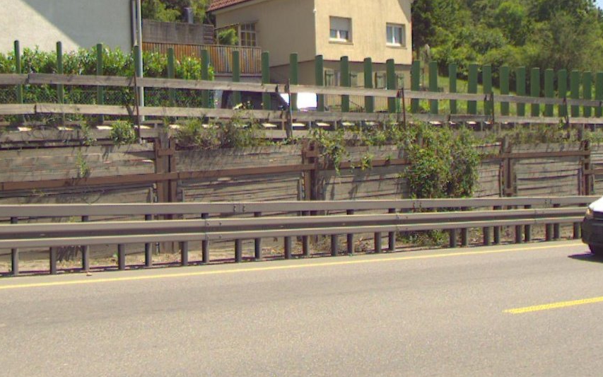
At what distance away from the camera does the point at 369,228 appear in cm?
1294

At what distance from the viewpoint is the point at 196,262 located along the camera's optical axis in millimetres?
10231

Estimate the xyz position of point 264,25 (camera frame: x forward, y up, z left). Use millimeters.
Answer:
(35149, 7973, 1934)

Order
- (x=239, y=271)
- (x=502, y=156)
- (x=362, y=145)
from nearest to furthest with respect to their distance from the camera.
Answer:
(x=239, y=271) < (x=362, y=145) < (x=502, y=156)

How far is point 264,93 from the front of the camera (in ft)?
42.3

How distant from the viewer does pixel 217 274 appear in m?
9.24

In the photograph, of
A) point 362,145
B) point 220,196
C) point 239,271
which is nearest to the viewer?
point 239,271

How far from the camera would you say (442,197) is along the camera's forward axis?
14160 millimetres

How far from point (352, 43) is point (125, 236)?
27.0 meters

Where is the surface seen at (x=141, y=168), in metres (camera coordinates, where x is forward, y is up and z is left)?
(10.84, 0.30, 2.54)

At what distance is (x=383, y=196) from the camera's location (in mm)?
13106

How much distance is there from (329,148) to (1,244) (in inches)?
248

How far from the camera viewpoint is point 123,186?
10.7 metres

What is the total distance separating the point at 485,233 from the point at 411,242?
279 centimetres

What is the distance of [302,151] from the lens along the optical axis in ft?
42.6

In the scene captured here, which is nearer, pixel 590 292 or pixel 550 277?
pixel 590 292

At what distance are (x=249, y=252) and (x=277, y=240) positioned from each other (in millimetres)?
1169

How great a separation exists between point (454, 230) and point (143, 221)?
25.3ft

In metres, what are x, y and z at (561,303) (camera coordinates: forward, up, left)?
(8.19, -1.18, -2.78)

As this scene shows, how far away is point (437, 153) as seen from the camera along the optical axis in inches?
598

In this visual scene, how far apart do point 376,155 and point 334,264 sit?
4032mm

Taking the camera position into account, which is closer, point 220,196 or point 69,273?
point 69,273

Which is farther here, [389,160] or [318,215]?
[389,160]
